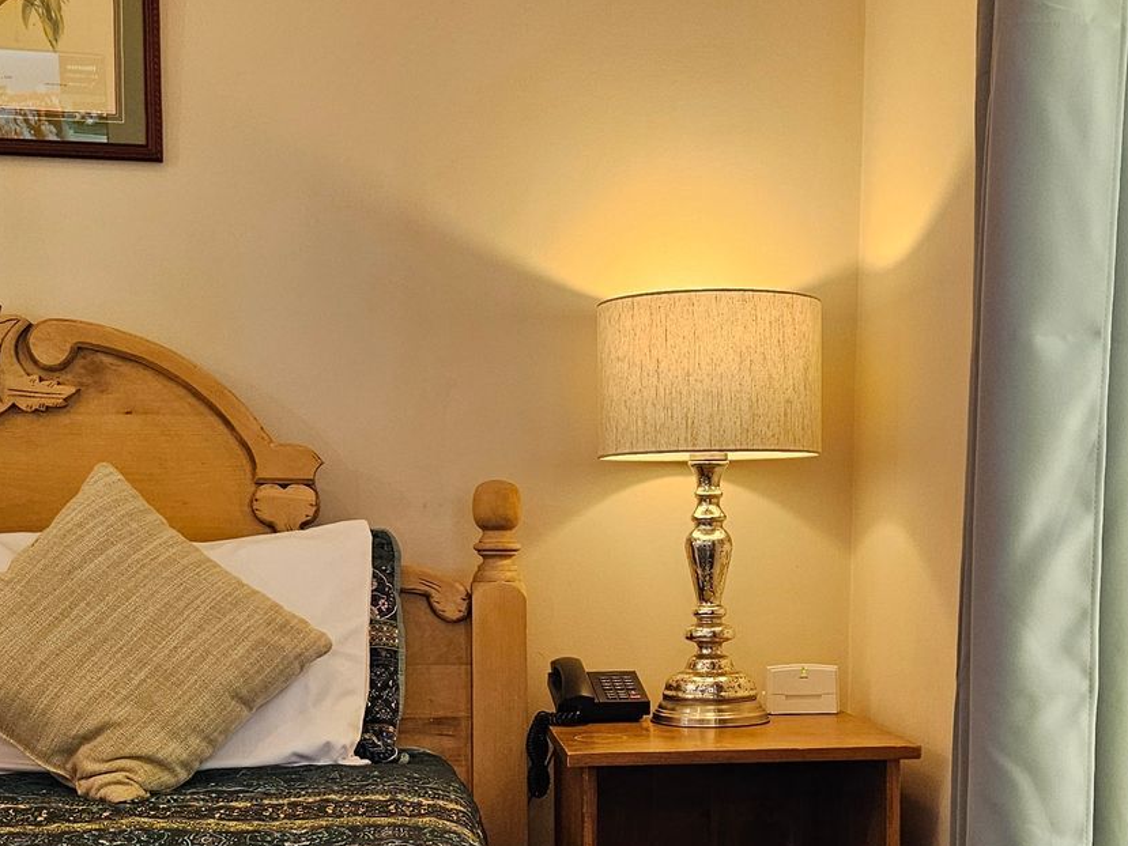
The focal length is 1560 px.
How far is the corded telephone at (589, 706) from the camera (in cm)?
265.8
